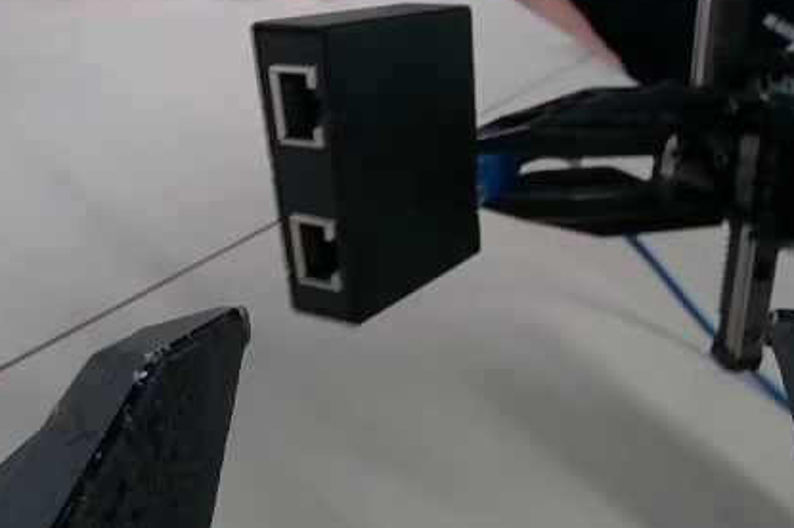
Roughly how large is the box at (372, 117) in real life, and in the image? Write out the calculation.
Real size ≈ 5.6 cm
Endpoints: (359, 11), (395, 301)
Size in the image = √((395 - 359)² + (301 - 11)²) = 292 px
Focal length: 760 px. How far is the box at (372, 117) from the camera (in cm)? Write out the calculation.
Depth = focal length · real size / size in the image = 760 · 5.6 / 292 = 14.6 cm
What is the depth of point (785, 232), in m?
0.18
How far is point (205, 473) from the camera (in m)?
0.08
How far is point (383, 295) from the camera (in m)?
0.15
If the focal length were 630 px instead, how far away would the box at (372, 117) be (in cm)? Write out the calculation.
Depth = focal length · real size / size in the image = 630 · 5.6 / 292 = 12.1 cm
